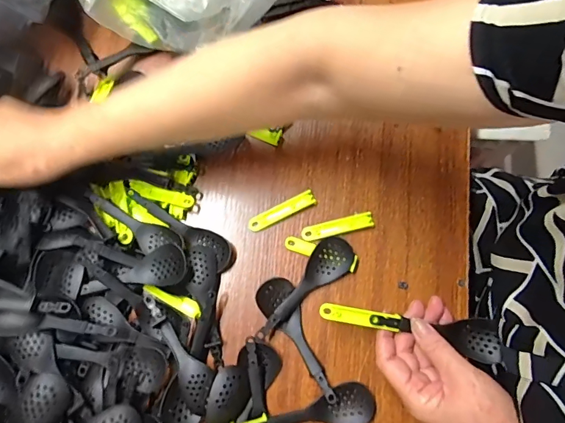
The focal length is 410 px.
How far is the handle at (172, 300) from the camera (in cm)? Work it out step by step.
Opposite edges: (144, 285), (199, 317)
Real size across the line of sight ≈ 6.5 cm
Size in the image = √((199 - 144)² + (317 - 285)²) = 64 px
Depth = focal length · real size / size in the image = 410 · 6.5 / 64 = 41.6 cm
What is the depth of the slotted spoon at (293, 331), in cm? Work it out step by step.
Opposite edges: (280, 277), (328, 402)
Real size across the line of sight ≈ 13.4 cm
Size in the image = √((328 - 280)² + (402 - 277)²) = 134 px
Depth = focal length · real size / size in the image = 410 · 13.4 / 134 = 41.0 cm
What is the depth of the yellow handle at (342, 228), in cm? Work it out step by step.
Opposite edges: (301, 236), (373, 218)
Real size across the line of sight ≈ 7.9 cm
Size in the image = √((373 - 301)² + (236 - 218)²) = 74 px
Depth = focal length · real size / size in the image = 410 · 7.9 / 74 = 43.8 cm
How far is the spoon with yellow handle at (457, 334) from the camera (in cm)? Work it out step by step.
Opposite edges: (321, 317), (498, 335)
Real size across the line of sight ≈ 16.9 cm
Size in the image = √((498 - 321)² + (335 - 317)²) = 178 px
Depth = focal length · real size / size in the image = 410 · 16.9 / 178 = 38.9 cm
